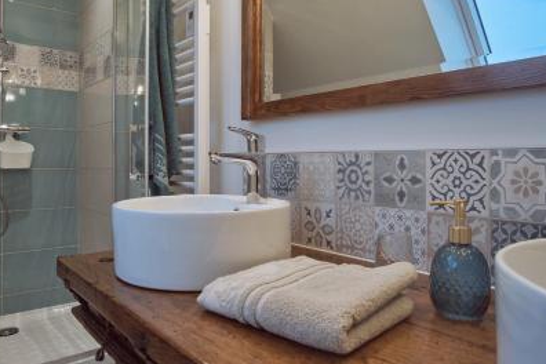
**How far is the green hanging towel located at <162, 87> away from the soap dispenser located at <459, 272>?**
About 114.4 cm

**Range to the soap dispenser located at <459, 272>?**
About 75.7 cm

**Kindly provide the distance between the wooden vanity countertop located at <281, 360> and the spot at <345, 236>.**
About 48.9 cm

**Which is the more distant of the green hanging towel located at <162, 87> and the folded white towel located at <315, 301>?**
The green hanging towel

**Is the gap between the camera and the wooden vanity countertop located at <281, 360> smaller than 160 cm?**
Yes

